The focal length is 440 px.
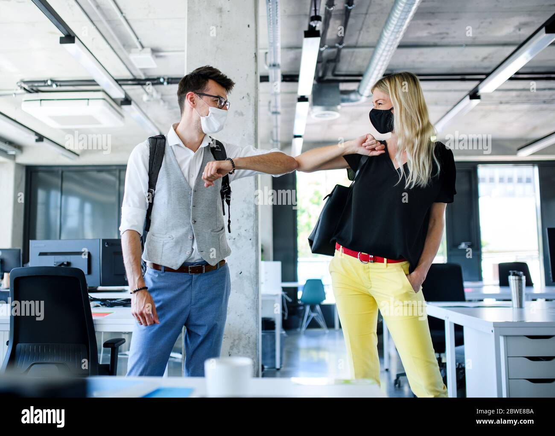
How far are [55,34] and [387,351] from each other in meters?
4.76

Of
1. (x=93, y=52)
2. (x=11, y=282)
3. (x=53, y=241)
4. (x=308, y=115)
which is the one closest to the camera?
(x=11, y=282)

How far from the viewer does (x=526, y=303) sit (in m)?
2.96

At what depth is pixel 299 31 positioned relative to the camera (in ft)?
15.4

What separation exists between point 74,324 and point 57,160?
788 centimetres

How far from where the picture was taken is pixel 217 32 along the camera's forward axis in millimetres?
2791

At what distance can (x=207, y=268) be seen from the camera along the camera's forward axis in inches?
67.0

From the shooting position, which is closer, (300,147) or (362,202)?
(362,202)

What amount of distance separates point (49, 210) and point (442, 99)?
25.3ft

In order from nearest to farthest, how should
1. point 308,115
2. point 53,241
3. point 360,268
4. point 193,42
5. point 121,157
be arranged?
point 360,268
point 193,42
point 53,241
point 308,115
point 121,157

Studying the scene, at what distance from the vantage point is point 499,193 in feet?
29.8

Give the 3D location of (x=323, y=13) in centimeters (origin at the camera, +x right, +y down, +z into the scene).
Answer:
(45, -202, 436)

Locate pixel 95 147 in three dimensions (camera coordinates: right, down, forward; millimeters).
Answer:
(-3689, -1423, 8977)

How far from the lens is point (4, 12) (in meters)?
4.19

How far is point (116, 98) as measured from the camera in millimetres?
6383

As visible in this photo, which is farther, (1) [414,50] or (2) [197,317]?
(1) [414,50]

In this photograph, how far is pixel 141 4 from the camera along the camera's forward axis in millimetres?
4168

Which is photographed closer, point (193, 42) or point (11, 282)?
point (11, 282)

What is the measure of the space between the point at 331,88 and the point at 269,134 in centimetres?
276

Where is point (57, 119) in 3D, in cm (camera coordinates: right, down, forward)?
(-292, -131, 588)

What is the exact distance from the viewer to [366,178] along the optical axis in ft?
5.46

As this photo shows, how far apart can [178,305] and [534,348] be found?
157 centimetres

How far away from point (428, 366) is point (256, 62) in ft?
6.84
